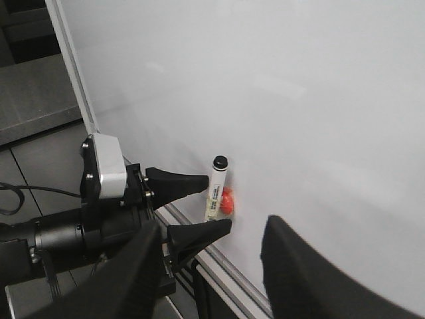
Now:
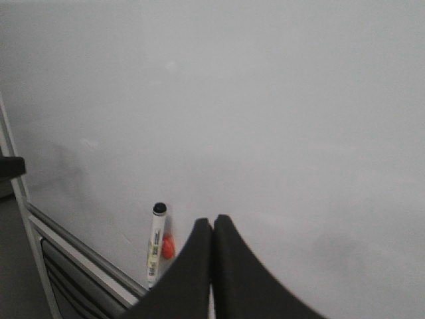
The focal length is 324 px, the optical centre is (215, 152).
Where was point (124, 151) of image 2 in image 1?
[185, 91]
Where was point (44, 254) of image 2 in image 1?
hidden
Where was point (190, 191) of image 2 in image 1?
[257, 148]
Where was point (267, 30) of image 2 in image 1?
out of view
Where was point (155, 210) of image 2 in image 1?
[214, 164]
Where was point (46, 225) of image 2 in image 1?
hidden
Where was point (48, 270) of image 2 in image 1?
hidden
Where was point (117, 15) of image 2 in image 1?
out of view
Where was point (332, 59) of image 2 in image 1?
out of view
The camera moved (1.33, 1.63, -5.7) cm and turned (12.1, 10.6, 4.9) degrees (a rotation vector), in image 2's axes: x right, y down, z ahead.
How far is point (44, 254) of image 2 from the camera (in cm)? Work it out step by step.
In image 1: hidden, so can't triangulate
Depth by eye ~ 81.0 cm
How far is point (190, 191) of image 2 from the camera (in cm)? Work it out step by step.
In image 1: (257, 148)
Lens distortion: small
With the camera's turn undone = (257, 148) rotated by (-12.1, -10.6, -4.9) degrees = (199, 216)
Shift in y = 216 - 191 = 25 px
Pixels from centre = 216 - 152 = 64 px
Depth = (focal length * move down - pixels from centre * move ahead) / shift = (324 * 1.63 - 64 * (-5.7)) / 25 = (528.12 - (-364.8)) / 25 = 892.92 / 25 = 35.7 cm
